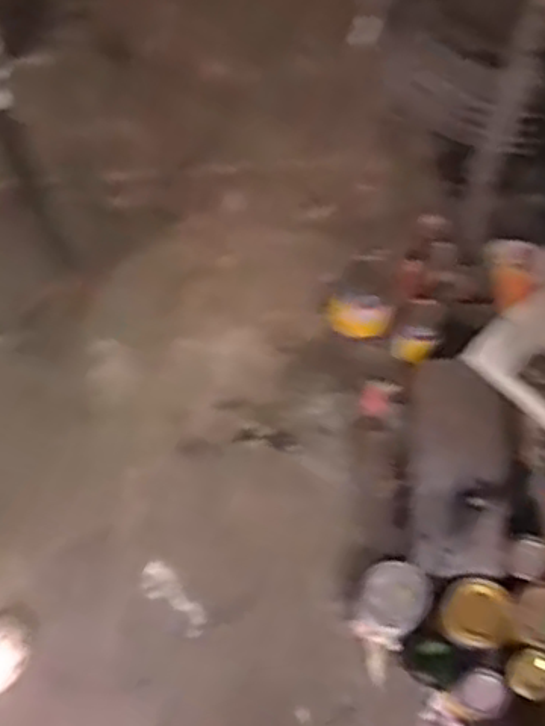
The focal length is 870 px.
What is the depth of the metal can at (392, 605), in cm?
143.4
